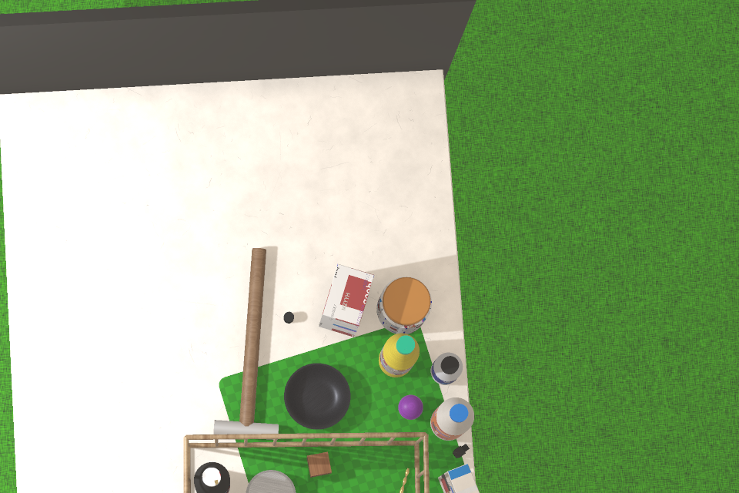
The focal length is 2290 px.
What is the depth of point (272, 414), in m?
3.936
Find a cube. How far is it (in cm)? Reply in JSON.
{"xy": [319, 464], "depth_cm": 389.1}
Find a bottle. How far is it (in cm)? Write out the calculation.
Pixel: (399, 355)
Edges: (384, 345), (412, 364)
Size in the image = sqrt((412 - 384)^2 + (364 - 345)^2) = 34 px
Real size: about 5.6 cm
Depth = focal length * real size / size in the image = 2290 * 5.6 / 34 = 377.2 cm
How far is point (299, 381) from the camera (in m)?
3.936
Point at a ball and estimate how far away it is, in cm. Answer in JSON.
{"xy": [410, 407], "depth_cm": 390.9}
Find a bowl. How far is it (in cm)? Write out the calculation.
Pixel: (317, 396)
Edges: (317, 363), (317, 429)
Size in the image = 429 - 363 = 66 px
Real size: about 11.3 cm
Depth = focal length * real size / size in the image = 2290 * 11.3 / 66 = 392.1 cm
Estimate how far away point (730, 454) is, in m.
4.613
